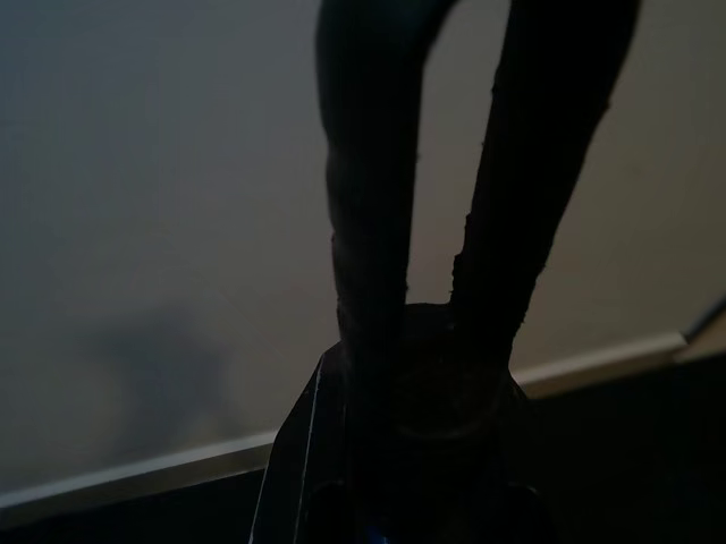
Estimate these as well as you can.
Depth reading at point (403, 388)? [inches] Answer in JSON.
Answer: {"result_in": 2.7}
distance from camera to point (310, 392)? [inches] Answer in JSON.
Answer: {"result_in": 3.0}
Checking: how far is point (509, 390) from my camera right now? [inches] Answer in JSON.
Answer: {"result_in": 2.9}
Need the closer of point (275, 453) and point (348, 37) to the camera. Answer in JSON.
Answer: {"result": "point (348, 37)"}
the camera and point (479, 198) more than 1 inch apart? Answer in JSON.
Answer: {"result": true}
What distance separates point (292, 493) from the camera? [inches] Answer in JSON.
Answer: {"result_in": 2.4}
